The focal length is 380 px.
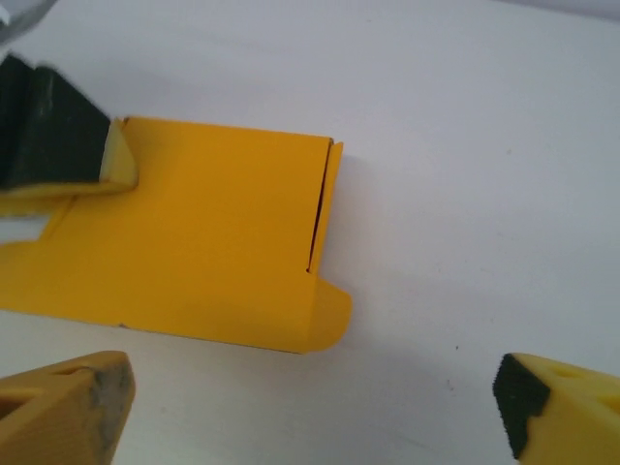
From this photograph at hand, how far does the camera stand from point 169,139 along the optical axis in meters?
0.250

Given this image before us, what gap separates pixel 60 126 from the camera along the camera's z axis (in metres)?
0.178

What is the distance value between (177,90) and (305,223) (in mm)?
211

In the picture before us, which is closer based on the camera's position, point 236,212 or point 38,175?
point 38,175

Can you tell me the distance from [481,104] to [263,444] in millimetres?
322

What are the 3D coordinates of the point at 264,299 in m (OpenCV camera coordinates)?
(-0.024, 0.035, 0.196)

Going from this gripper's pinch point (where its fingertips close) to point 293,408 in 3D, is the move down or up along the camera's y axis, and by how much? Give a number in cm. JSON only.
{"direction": "down", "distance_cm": 5.5}

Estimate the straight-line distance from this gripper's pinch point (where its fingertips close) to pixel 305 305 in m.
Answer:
0.100

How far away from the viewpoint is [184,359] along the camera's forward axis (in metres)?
0.205

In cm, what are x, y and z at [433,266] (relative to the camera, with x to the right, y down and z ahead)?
(7.8, 2.2, 24.2)

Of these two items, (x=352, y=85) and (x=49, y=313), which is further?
(x=352, y=85)

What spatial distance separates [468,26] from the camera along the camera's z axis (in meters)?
0.418

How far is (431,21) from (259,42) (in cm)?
19.6

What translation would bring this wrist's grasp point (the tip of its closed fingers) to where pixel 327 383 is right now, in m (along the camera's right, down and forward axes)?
(0.007, 0.045, 0.107)

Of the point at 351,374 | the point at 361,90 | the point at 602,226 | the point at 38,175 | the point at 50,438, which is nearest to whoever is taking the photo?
the point at 50,438

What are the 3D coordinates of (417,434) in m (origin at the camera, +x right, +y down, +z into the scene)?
(0.052, 0.101, 0.187)

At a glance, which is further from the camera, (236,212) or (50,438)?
(236,212)

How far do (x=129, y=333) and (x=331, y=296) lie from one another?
0.118 m

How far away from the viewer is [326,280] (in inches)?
9.24

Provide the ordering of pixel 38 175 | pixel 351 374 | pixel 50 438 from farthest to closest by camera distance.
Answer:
pixel 351 374 > pixel 38 175 > pixel 50 438

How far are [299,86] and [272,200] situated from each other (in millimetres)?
168

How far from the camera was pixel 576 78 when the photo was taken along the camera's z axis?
36.5 cm

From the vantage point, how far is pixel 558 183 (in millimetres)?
286

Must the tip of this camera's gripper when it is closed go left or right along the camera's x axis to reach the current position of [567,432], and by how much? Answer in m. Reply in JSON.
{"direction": "right", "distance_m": 0.046}

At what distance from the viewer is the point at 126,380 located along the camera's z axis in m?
0.093

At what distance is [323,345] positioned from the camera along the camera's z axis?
0.211 meters

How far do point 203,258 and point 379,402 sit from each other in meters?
0.121
